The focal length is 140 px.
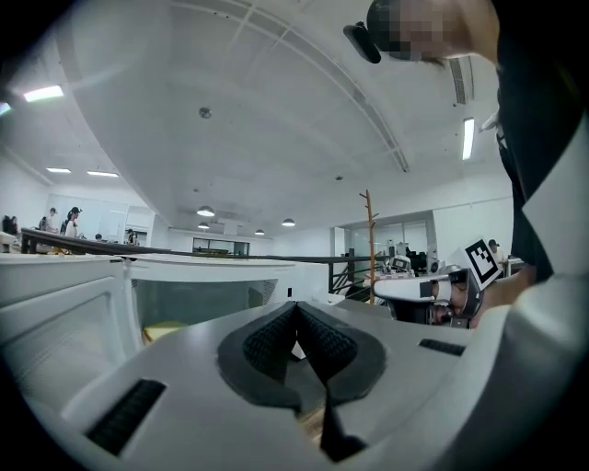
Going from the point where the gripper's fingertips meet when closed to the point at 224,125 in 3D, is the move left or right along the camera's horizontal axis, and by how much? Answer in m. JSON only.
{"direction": "left", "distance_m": 1.404}

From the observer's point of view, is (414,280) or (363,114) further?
(363,114)

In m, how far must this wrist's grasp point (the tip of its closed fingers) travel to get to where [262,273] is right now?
0.190

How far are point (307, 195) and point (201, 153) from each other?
363.9cm

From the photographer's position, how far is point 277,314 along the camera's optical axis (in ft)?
0.285

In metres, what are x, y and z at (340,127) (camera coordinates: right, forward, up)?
(0.960, 2.390, 2.267)

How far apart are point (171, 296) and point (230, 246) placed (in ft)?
20.574

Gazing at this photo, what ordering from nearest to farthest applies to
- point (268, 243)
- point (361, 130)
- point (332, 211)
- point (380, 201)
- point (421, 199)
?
point (361, 130) < point (421, 199) < point (380, 201) < point (332, 211) < point (268, 243)

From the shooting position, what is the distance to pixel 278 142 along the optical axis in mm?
2797

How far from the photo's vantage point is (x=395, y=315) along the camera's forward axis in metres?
0.163

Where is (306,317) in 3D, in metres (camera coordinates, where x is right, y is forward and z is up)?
(0.009, 0.092, -0.059)

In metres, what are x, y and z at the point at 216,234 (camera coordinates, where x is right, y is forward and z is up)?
(-3.625, 6.064, 0.091)

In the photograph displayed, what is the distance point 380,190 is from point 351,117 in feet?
7.937

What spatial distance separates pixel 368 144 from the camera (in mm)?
2737

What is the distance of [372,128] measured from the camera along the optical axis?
2264mm

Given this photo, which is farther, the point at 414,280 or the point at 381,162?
the point at 381,162

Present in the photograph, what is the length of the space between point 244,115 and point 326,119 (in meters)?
1.579

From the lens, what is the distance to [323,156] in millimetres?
3273

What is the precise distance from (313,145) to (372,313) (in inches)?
135.83

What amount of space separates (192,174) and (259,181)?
6.676 feet

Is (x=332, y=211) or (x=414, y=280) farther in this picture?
(x=332, y=211)

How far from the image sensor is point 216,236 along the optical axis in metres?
6.013

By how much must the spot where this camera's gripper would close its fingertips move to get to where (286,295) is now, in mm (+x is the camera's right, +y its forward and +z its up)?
(-25, 205, -89)

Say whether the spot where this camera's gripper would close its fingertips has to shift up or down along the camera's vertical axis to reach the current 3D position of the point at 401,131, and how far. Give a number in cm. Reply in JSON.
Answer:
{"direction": "up", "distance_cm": 214.4}

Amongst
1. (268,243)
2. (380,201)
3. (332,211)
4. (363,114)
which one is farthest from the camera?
(268,243)

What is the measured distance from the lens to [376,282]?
16.8 centimetres

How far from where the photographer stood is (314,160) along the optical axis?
3.416 meters
